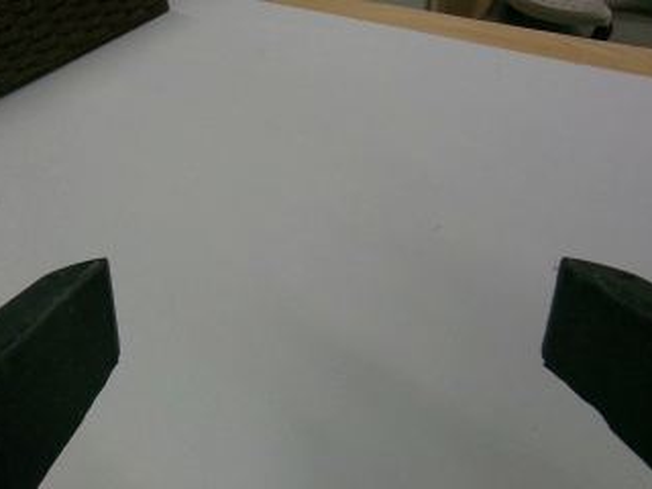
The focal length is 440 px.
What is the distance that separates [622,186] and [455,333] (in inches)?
5.79

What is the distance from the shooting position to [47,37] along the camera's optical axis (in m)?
0.395

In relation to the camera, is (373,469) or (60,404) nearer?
(60,404)

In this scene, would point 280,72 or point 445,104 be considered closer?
point 445,104

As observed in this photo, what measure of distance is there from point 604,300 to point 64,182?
32.0cm

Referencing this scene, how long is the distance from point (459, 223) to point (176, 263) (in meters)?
0.160

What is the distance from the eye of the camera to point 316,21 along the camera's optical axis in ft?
1.482

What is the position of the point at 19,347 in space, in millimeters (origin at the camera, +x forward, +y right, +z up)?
(61, -45, -15)

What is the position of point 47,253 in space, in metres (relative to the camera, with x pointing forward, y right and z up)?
(0.251, -0.167, -0.006)

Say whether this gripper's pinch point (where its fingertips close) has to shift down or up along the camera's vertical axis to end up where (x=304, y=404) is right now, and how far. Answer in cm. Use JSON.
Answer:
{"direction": "down", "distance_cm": 6.1}

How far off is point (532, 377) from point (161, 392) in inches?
6.31

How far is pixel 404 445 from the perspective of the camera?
17.5 centimetres

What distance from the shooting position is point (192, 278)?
0.774ft

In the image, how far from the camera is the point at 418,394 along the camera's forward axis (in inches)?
7.45

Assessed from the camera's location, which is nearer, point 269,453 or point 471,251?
point 269,453

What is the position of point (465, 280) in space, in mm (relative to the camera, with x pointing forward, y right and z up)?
(228, 69, -18)

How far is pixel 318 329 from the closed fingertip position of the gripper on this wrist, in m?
0.105

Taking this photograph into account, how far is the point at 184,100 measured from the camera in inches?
14.19

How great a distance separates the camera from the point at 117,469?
0.171 m

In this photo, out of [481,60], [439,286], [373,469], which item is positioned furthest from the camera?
[481,60]

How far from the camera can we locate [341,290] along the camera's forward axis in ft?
0.745

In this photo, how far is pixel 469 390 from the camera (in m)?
0.190

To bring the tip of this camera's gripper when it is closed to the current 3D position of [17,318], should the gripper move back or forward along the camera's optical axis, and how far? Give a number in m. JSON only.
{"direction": "back", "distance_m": 0.048}

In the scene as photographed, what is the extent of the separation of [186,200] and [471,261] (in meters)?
0.173

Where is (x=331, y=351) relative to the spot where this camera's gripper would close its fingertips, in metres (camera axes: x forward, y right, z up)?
(0.091, 0.003, -0.043)

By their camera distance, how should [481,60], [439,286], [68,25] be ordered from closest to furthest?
[439,286] → [481,60] → [68,25]

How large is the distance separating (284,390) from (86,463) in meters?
0.086
